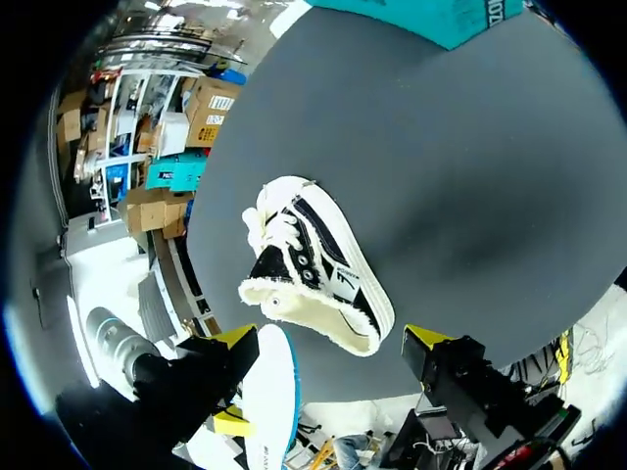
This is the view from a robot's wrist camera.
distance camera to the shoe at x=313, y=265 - 21 centimetres.
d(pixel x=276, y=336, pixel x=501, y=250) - 24 centimetres.
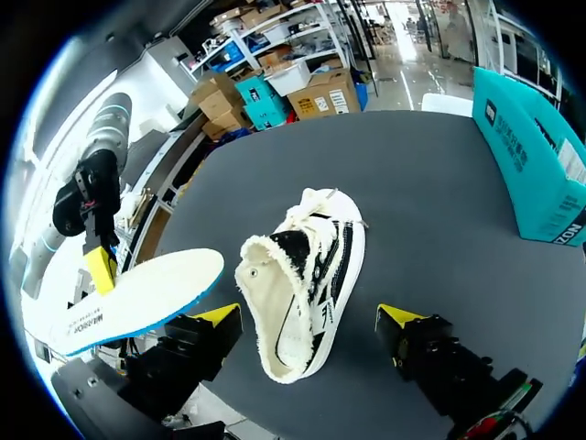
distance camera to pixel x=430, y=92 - 150 centimetres.
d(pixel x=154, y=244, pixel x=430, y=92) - 319 centimetres.
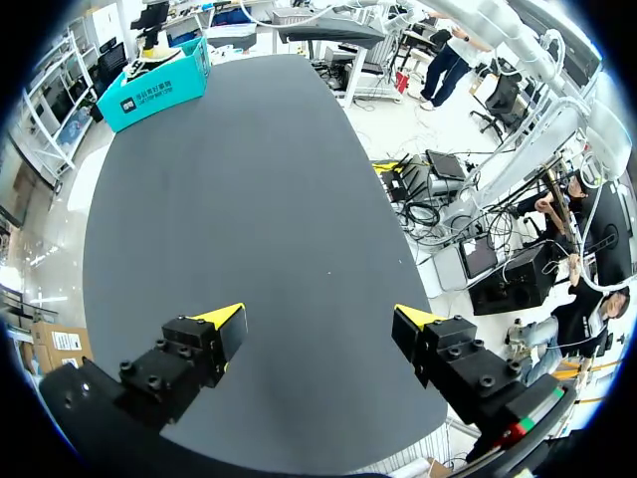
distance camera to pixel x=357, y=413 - 24 centimetres.
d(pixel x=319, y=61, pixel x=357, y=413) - 248 centimetres.
